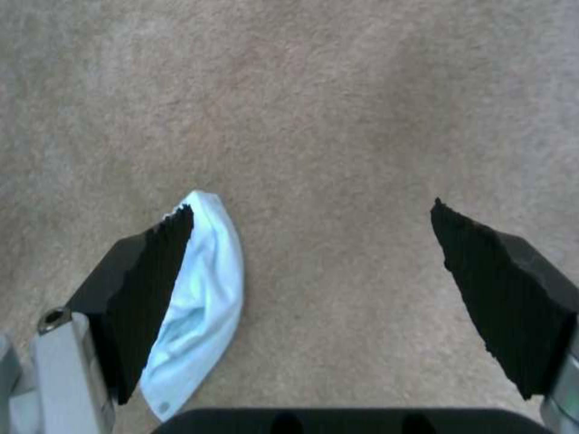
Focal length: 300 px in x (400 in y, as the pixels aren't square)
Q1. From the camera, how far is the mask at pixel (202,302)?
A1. 0.221 meters

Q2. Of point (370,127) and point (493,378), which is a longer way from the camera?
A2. point (370,127)

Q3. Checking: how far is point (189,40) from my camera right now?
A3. 0.322 meters

